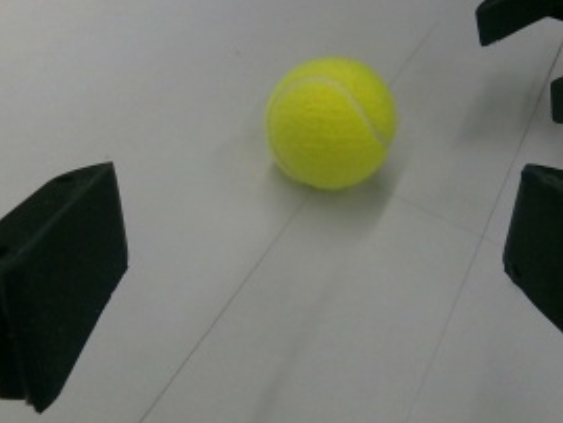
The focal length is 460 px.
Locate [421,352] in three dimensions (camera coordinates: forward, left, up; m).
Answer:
(0.201, -0.063, -0.064)

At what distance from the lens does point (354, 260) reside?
0.229 m

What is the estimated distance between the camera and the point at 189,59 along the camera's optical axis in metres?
0.324

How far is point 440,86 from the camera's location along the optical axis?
0.320 m

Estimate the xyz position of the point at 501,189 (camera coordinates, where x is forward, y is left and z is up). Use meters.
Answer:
(0.264, -0.129, 0.013)

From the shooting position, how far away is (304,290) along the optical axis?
0.714 ft

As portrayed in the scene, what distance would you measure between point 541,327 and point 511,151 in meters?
0.120

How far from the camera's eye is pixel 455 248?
23.7cm

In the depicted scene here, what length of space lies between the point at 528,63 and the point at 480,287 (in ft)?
0.689

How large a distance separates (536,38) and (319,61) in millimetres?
242

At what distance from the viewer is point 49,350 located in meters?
0.072

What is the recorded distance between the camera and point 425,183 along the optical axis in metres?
0.265

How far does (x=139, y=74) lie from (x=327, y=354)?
8.84 inches

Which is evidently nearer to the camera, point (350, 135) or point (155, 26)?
point (350, 135)

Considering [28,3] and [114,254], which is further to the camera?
[28,3]

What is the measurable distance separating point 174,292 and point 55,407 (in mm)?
66

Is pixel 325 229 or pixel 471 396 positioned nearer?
pixel 471 396

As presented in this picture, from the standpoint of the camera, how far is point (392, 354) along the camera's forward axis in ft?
0.656

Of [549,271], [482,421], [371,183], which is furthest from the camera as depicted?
[371,183]

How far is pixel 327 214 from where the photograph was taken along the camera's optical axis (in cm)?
24.6

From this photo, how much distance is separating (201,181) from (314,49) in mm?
150

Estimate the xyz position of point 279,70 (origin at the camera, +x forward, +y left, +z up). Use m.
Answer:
(0.322, 0.001, 0.099)

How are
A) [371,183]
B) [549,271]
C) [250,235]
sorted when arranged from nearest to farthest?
[549,271]
[250,235]
[371,183]
